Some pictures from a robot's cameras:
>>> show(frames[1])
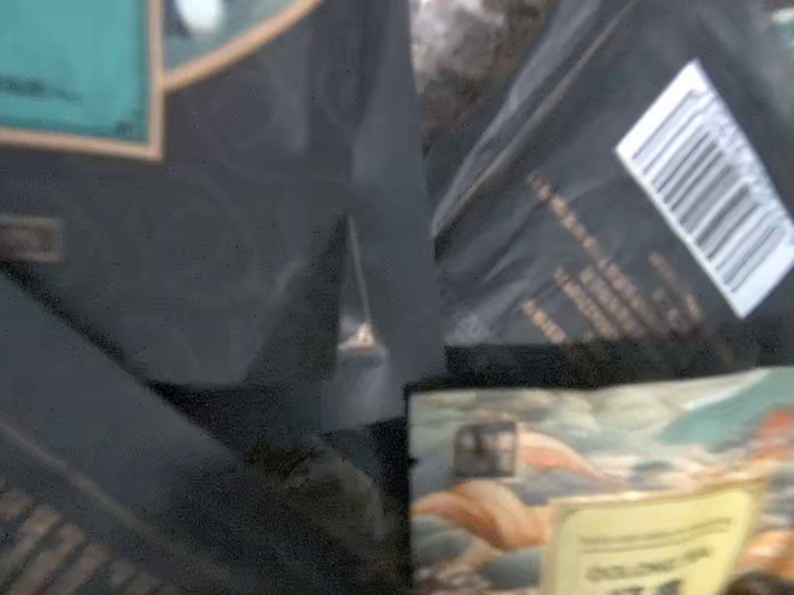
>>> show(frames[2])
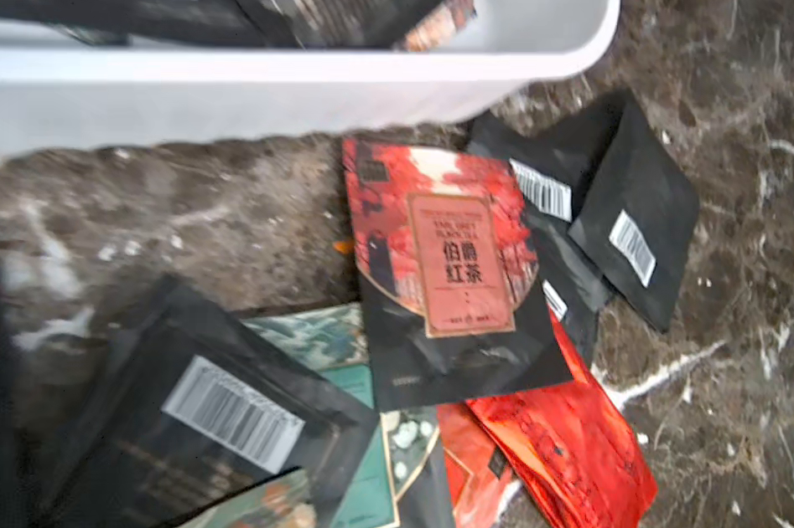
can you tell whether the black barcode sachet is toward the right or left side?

left

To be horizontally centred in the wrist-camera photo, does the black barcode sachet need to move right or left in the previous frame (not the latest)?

left

